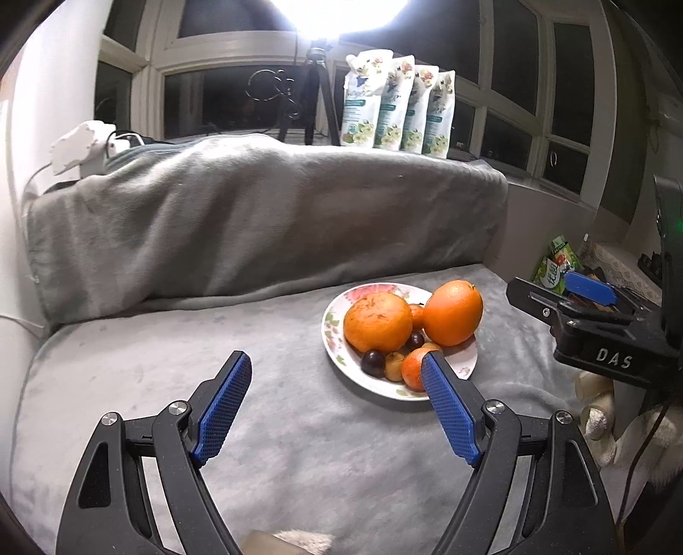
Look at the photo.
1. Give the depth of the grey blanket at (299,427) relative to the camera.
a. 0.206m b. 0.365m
a
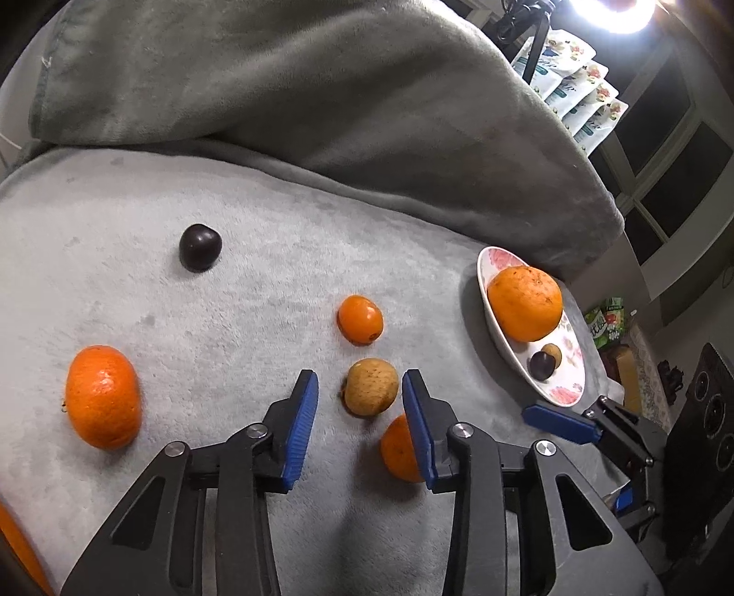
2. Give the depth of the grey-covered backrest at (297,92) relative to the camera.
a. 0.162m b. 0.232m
a
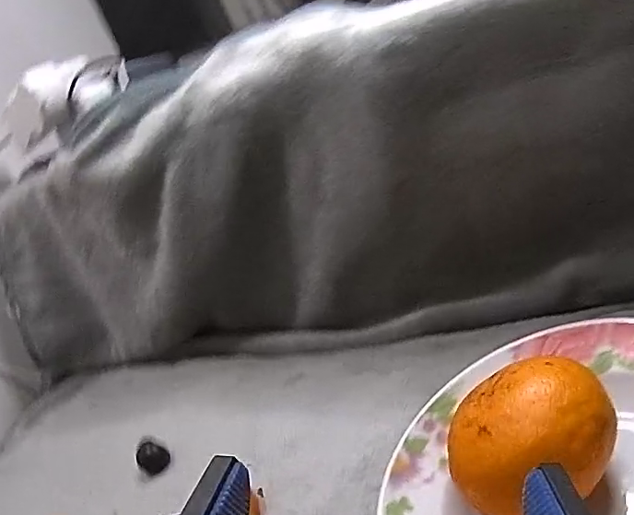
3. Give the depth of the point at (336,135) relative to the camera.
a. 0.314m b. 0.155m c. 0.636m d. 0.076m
a
